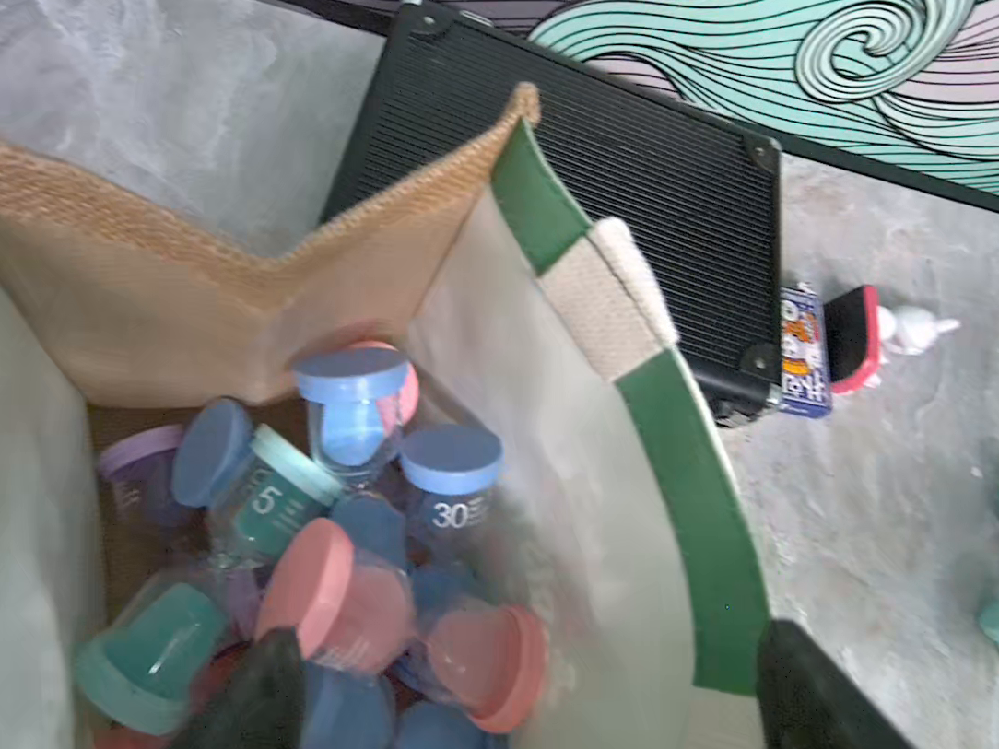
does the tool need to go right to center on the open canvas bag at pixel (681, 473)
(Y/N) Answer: Y
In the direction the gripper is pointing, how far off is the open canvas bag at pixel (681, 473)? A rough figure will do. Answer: roughly 0.08 m
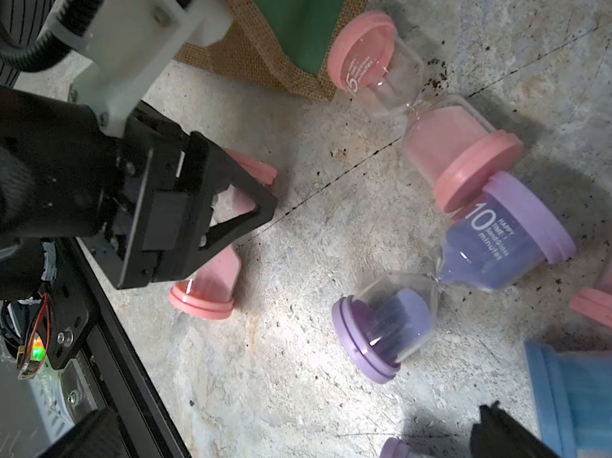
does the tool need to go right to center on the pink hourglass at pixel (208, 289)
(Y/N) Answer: N
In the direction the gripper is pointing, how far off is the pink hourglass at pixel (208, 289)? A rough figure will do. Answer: roughly 0.14 m
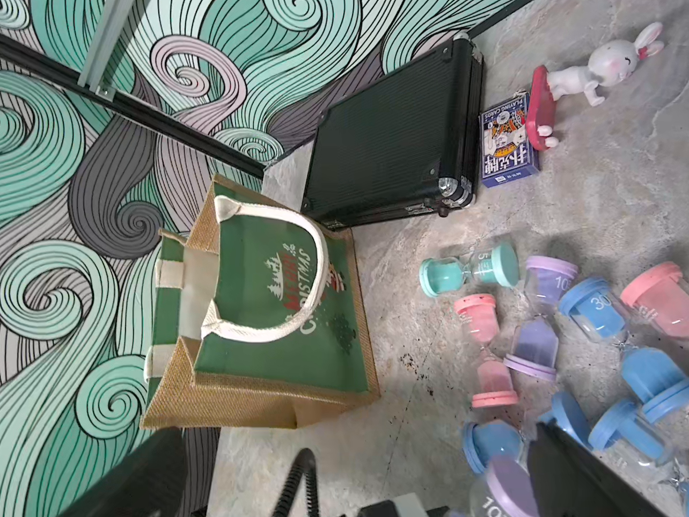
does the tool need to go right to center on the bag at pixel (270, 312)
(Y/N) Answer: N
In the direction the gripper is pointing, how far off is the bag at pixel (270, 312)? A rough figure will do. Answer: roughly 0.27 m
